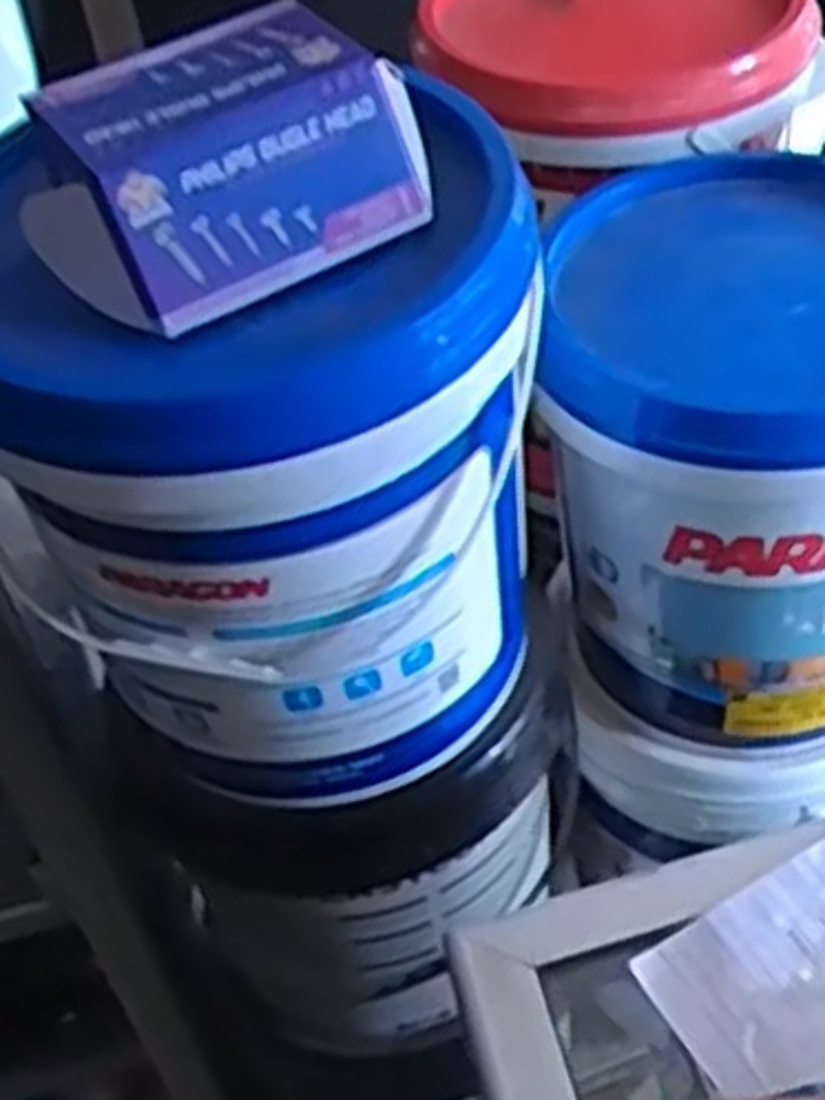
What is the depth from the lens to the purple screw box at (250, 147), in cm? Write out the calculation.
Edges: (28, 243), (410, 101)
True size parallel to the image plane ≈ 18.2 cm
Size in the image = √((410 - 28)² + (243 - 101)²) = 408 px
Focal length ≈ 1420 px
Depth = focal length · true size / size in the image = 1420 · 18.2 / 408 = 63.3 cm
